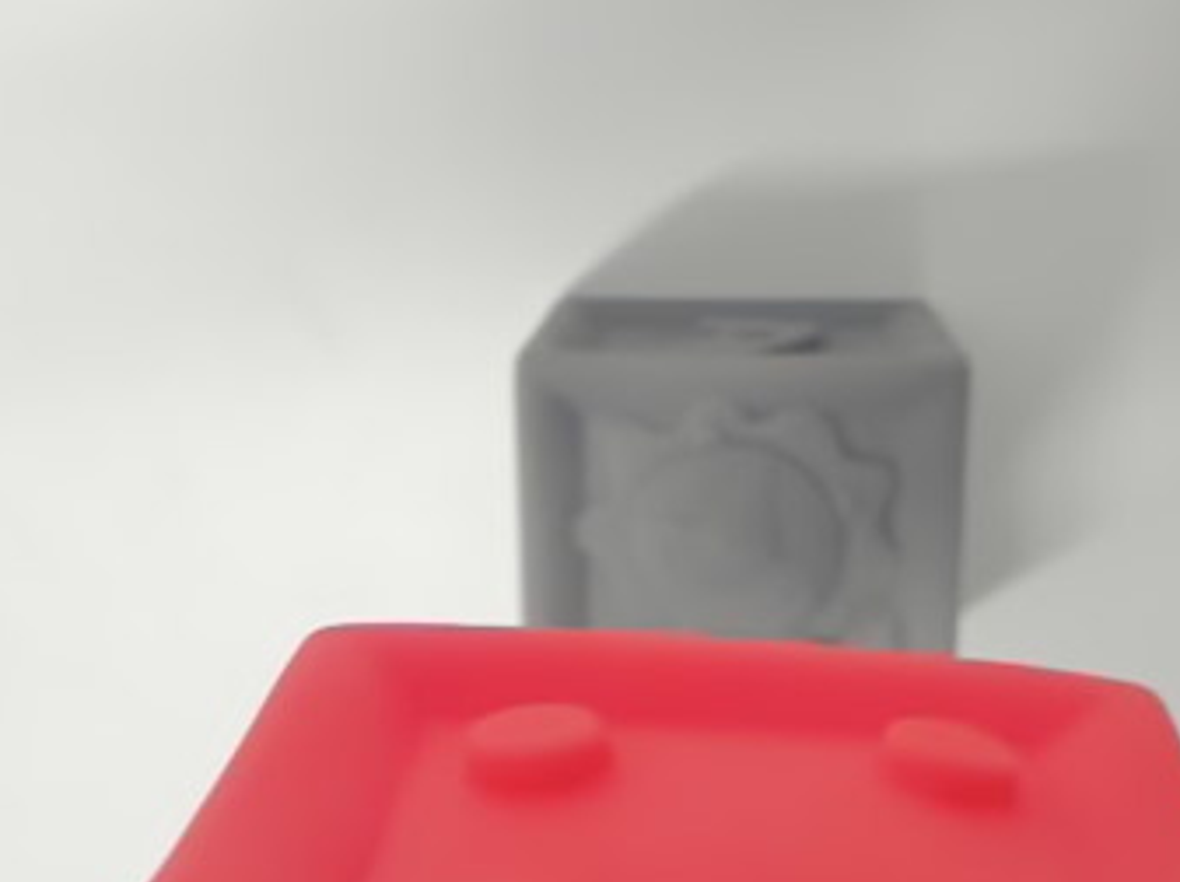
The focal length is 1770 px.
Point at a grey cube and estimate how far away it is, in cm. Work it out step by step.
Position in the image: (747, 470)
Edge pixels: (522, 458), (960, 477)
Span in the image = √((960 - 522)² + (477 - 458)²) = 438 px
Actual span ≈ 5.3 cm
Depth = focal length × actual span / span in the image = 1770 × 5.3 / 438 = 21.4 cm
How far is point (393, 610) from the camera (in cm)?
27.3
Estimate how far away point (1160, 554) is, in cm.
26.9
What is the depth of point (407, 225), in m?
0.26
